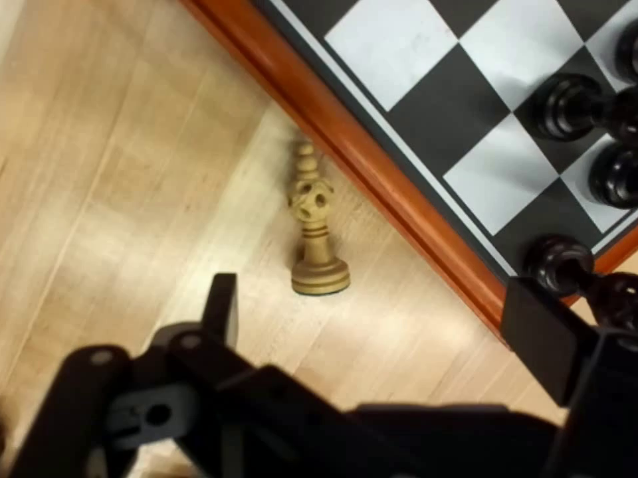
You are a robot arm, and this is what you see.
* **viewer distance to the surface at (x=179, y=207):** 22 centimeters
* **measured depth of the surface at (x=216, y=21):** 19 centimeters
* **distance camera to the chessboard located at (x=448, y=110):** 21 centimeters
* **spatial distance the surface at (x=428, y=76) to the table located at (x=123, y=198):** 14 centimeters
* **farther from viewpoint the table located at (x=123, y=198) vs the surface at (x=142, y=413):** the table located at (x=123, y=198)
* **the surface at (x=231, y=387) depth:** 9 centimeters
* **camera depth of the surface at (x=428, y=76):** 20 centimeters
